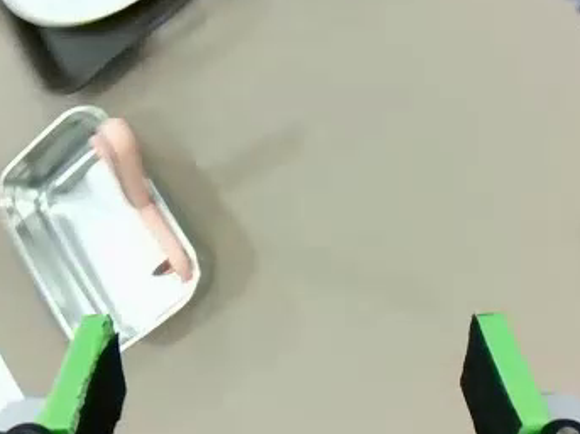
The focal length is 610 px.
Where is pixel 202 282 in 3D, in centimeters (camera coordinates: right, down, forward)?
(-7.2, 5.4, 49.9)

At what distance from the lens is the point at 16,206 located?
497 millimetres

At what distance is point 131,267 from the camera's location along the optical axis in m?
0.515

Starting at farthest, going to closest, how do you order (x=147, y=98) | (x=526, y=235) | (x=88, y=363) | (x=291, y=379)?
(x=147, y=98), (x=291, y=379), (x=526, y=235), (x=88, y=363)

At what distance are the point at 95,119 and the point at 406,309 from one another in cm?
28.8

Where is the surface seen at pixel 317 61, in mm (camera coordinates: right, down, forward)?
(22, -127, 489)

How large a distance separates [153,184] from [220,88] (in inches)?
3.93

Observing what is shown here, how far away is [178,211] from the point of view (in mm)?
507

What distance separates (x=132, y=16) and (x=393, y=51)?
24.0 centimetres

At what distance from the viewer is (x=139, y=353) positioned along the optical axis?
508 millimetres

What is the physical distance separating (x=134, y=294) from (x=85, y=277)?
5.0 centimetres

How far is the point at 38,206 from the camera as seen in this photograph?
0.528 m

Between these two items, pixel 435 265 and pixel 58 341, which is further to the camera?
pixel 58 341

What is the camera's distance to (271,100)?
0.496m

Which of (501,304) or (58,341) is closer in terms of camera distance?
(501,304)

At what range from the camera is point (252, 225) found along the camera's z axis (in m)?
0.492

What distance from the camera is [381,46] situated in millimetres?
477

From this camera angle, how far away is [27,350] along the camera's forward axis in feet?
1.756

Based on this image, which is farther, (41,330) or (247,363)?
(41,330)

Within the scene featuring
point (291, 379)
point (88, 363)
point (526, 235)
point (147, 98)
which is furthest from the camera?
point (147, 98)

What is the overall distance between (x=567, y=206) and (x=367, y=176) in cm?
15.7

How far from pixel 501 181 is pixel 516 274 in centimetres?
7.2

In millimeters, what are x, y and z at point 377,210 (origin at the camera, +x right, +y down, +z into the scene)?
(68, -5, 470)
